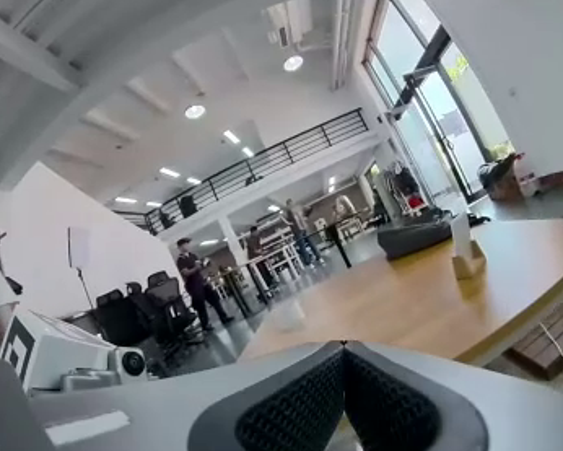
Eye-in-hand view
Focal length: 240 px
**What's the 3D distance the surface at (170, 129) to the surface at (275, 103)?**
~2.95 m

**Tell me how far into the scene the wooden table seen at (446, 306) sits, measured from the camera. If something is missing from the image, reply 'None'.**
It's about 0.40 m away.

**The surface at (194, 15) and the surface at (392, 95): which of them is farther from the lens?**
The surface at (392, 95), by depth.

